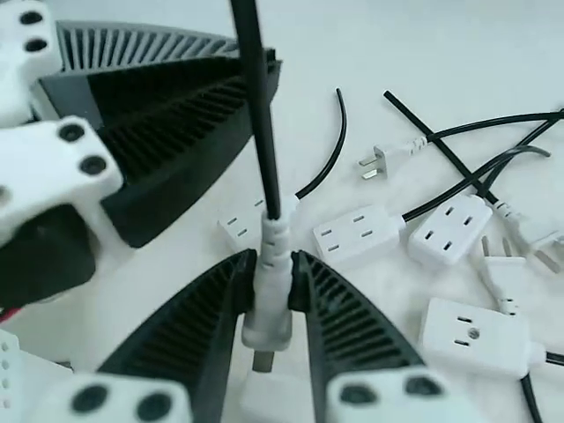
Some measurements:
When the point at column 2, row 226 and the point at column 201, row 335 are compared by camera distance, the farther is the point at column 201, row 335.
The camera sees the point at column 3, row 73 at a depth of 86 mm.
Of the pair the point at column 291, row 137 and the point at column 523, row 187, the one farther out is the point at column 291, row 137.
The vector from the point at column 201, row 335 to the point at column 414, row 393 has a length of 48 mm.
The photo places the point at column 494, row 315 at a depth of 203 mm.
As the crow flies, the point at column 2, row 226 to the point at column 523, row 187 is 282 mm.
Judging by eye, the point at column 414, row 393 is 74 mm from the camera.
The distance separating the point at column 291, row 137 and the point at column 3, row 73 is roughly 248 mm.
